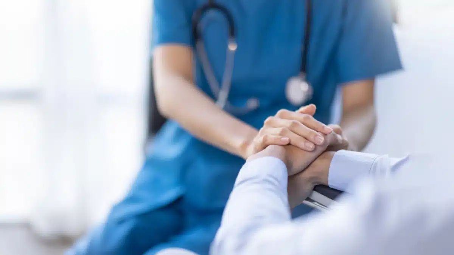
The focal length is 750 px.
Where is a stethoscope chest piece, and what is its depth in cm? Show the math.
Pixel: (298, 90)
Opposite edges: (297, 76), (299, 105)
Size in pixels = √((299 − 297)² + (105 − 76)²) = 29 px
Actual size ≈ 6.0 cm
Distance = focal length × actual size ÷ size in pixels = 750 × 6.0 ÷ 29 = 155.2 cm
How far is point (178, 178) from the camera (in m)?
1.56
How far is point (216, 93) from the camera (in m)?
1.63
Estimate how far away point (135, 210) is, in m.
1.50
